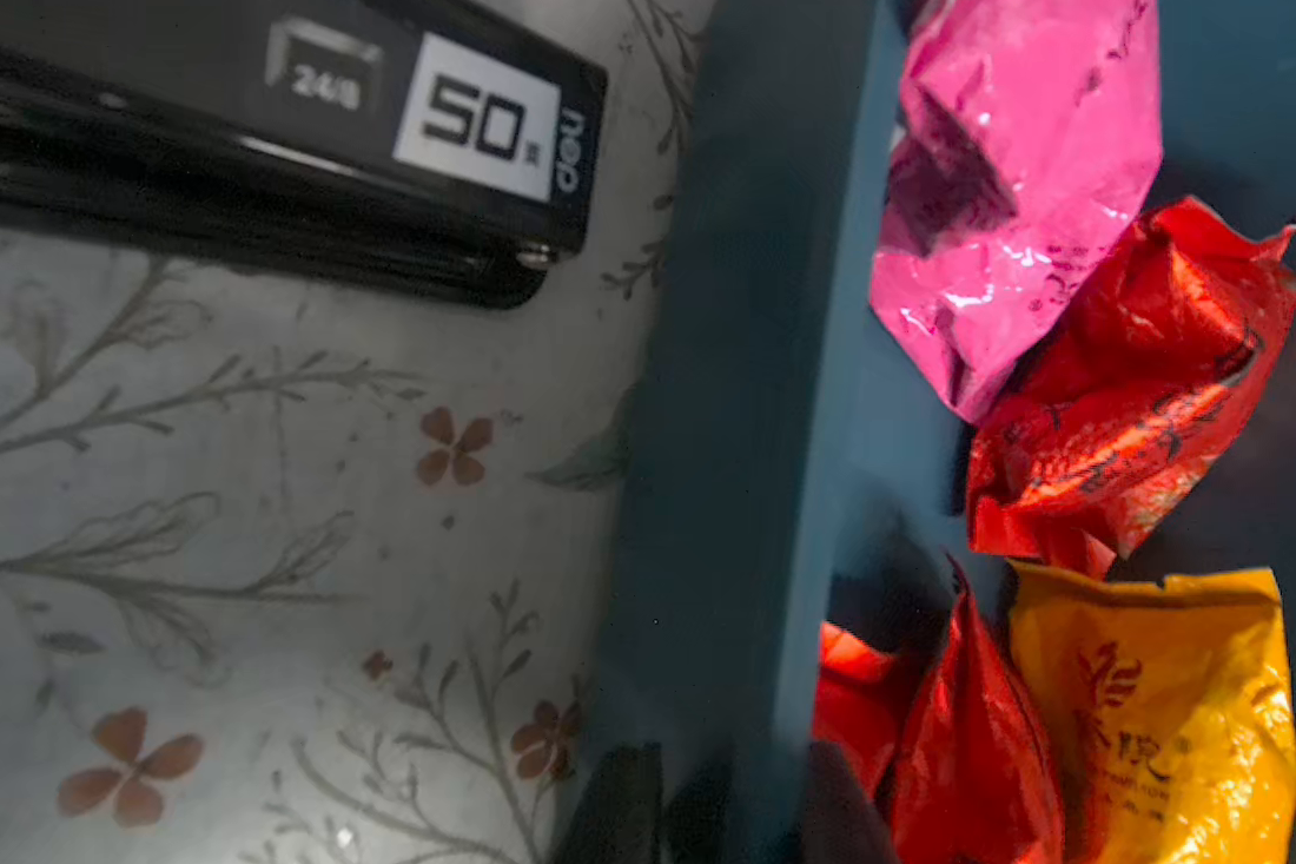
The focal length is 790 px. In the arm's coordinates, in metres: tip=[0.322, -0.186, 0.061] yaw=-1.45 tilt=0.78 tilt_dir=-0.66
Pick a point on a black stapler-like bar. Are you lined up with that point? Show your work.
Black stapler-like bar: at (68, 58)
Going straight down, the gripper lands at: (707, 784)
Gap right in the picture ≈ -0.063 m
Gap up in the picture ≈ 0.071 m
Picture right, in the arm's axes = (cos(yaw), sin(yaw)) = (cos(-1.45), sin(-1.45)) = (0.121, -0.993)
Picture up, in the arm's axes = (-sin(yaw), cos(yaw)) = (0.993, 0.121)
Move = gap right × picture right + gap up × picture up = -0.063 × (0.121, -0.993) + 0.071 × (0.993, 0.121) = (0.063, 0.071) m
New position = tip + move = (0.322, -0.186) + (0.063, 0.071) = (0.385, -0.115) m
Length of the move = √(0.063² + 0.071²) = 0.095 m
Lined up (within 0.02 m)? 0.095 ≥ 0.02, so no
